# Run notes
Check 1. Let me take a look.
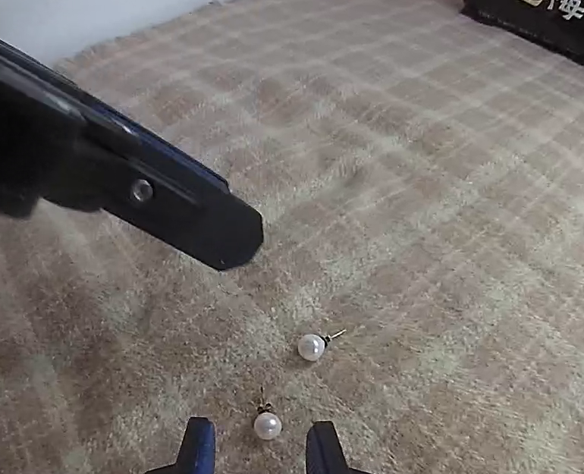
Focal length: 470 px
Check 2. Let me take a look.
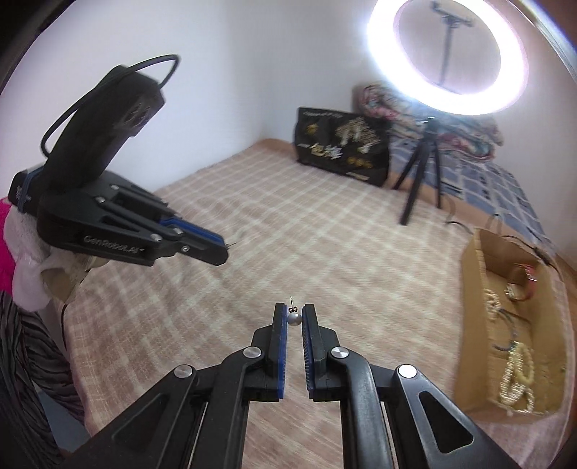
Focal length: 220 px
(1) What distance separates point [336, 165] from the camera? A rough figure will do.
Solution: 469 mm
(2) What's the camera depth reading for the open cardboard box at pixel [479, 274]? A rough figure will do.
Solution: 186 mm
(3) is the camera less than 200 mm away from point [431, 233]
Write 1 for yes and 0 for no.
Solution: 0
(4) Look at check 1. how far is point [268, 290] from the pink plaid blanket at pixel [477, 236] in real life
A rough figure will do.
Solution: 90 mm
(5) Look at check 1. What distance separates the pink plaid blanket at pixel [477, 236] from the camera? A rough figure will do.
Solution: 185 mm
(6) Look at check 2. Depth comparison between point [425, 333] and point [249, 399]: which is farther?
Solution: point [425, 333]
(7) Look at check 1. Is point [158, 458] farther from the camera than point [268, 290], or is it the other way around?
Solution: point [268, 290]
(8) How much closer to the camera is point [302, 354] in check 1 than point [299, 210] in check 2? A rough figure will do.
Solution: 219 mm
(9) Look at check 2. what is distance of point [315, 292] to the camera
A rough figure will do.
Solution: 248 mm
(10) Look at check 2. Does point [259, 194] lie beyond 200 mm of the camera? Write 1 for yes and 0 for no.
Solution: 1
